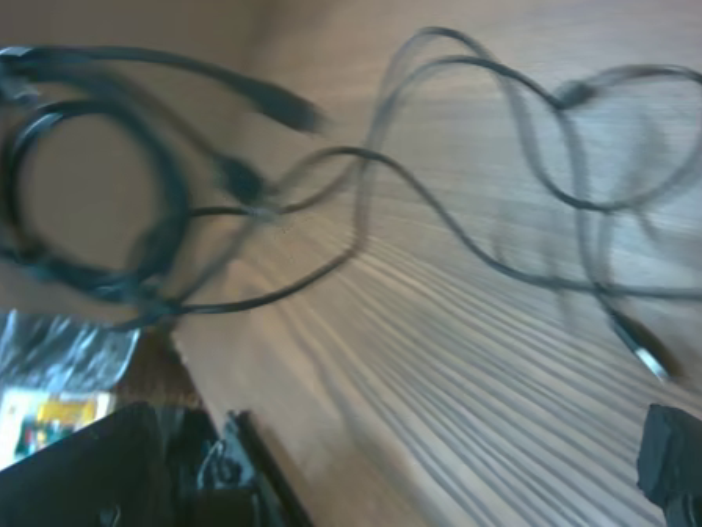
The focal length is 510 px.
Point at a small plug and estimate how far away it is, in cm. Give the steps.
Pixel: (641, 341)
Edge pixels: (611, 309), (671, 373)
Span in the image = sqrt((671 - 611)^2 + (373 - 309)^2) = 88 px
Physical span ≈ 3.7 cm
Distance = focal length * physical span / span in the image = 510 * 3.7 / 88 = 21.4 cm
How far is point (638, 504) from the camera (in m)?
0.211
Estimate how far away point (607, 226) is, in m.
0.250
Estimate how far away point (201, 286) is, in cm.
80.3
